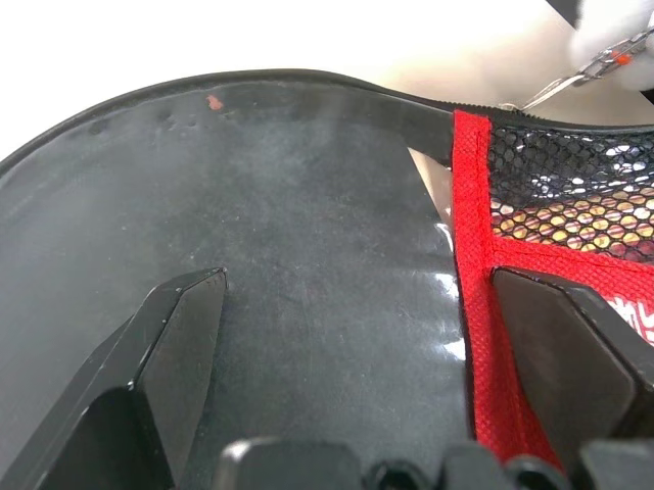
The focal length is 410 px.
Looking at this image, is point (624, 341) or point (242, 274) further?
point (242, 274)

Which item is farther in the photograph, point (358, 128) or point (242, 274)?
point (358, 128)

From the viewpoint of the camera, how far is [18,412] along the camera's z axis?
87 millimetres

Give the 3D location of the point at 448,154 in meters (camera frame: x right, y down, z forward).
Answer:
(0.038, -0.029, 0.125)

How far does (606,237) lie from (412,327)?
5.8 centimetres

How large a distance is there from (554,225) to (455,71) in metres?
0.084

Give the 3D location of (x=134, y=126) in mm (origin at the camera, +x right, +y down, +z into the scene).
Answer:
(-69, -44, 143)

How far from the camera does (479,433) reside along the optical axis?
0.086 metres

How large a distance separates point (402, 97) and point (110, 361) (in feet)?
0.391

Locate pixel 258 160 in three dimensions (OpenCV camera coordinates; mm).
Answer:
(-23, -30, 135)

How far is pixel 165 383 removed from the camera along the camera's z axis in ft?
0.240

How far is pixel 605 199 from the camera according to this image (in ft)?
0.370

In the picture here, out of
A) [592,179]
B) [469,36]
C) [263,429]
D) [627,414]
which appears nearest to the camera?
[627,414]

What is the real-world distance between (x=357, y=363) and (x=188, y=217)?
0.070 metres

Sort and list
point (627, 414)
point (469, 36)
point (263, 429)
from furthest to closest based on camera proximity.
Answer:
1. point (469, 36)
2. point (263, 429)
3. point (627, 414)

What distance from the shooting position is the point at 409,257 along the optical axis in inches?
4.30

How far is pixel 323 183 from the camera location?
0.133m

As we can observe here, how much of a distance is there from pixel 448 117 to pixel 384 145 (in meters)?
0.022

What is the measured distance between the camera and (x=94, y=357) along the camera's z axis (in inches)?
2.62

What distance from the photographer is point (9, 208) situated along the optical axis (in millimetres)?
120

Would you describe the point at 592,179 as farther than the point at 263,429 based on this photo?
Yes

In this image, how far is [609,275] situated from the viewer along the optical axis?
0.097 metres

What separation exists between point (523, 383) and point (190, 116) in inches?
5.26
